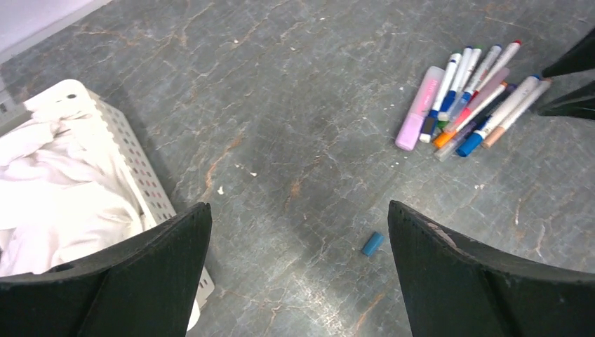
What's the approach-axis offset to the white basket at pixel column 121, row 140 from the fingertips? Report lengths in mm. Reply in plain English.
Around 169 mm forward.

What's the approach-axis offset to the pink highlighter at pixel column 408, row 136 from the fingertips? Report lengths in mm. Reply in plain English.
Around 188 mm forward.

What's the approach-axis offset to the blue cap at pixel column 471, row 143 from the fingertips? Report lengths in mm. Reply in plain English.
Around 179 mm forward.

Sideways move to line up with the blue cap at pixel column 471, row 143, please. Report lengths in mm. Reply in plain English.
About 213 mm to the right, I think.

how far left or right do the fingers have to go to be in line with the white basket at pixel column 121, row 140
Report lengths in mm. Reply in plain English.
207 mm to the left.

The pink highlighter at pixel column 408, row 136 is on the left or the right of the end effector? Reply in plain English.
The answer is right.

